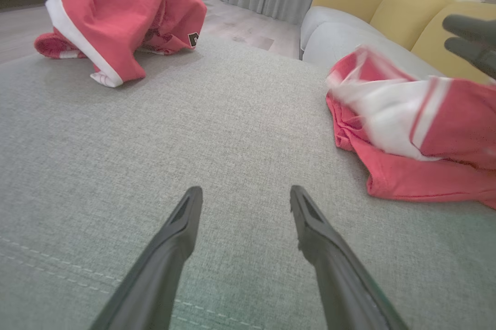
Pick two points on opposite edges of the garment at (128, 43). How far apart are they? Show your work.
Physical span ~ 17.3 cm
Endpoints: (34, 43), (195, 43)
Apparent span = 195 - 34 = 161 px
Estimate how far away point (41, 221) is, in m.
0.121
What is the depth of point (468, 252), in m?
0.165
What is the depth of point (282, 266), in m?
0.131
